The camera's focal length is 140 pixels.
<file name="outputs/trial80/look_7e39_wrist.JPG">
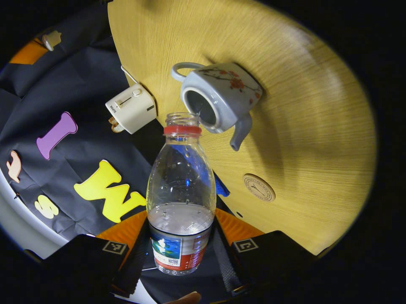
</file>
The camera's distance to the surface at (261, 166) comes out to 27.9 cm.
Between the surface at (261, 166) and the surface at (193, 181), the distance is 22.9 cm.
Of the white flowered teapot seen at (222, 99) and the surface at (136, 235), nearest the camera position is the surface at (136, 235).
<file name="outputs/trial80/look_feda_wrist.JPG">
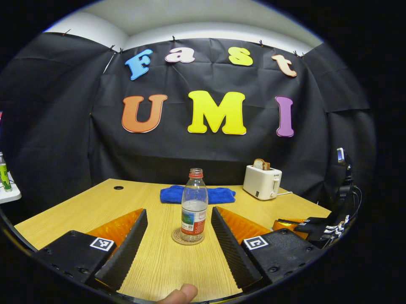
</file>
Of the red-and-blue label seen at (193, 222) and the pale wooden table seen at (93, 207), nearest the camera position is the red-and-blue label.
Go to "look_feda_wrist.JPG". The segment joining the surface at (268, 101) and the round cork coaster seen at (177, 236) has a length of 87.6 cm.
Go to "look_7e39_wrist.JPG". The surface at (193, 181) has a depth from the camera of 9.6 cm.
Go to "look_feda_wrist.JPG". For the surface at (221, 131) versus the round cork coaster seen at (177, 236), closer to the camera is the round cork coaster seen at (177, 236).
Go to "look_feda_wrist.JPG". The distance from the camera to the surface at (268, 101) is 70.9 cm.
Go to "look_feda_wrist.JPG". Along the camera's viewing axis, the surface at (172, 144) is 70.0 cm out.
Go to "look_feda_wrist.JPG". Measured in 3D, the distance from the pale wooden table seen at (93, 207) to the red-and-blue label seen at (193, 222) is 36.5 cm.
